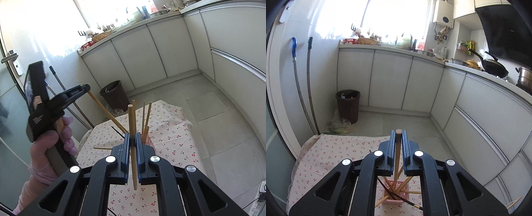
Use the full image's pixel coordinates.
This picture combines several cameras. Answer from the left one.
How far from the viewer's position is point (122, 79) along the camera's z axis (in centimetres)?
130.1

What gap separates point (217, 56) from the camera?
62.3cm

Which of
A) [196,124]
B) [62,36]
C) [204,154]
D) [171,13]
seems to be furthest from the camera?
[62,36]

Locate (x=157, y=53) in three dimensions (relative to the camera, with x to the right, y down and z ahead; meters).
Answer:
(0.260, -0.570, 1.087)

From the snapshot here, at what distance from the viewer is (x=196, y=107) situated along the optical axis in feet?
2.75

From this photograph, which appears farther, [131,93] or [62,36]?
[131,93]

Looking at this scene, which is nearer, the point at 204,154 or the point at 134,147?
the point at 134,147

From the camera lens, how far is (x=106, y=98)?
3.757ft

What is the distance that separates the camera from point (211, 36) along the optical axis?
0.55 metres

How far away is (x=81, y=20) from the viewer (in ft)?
4.20

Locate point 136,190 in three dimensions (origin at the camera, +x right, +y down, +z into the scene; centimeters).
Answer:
(1.1, 28.4, 32.2)

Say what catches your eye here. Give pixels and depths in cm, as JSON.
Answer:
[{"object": "round light wooden chopstick", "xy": [131, 119], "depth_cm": 12.9}]

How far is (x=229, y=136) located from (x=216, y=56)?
58.1 centimetres

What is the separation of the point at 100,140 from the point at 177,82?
1.05m

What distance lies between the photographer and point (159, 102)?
2.147 feet

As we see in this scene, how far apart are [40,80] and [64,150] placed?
0.388 feet

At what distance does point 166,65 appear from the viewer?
1.16m

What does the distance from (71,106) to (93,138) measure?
382 millimetres
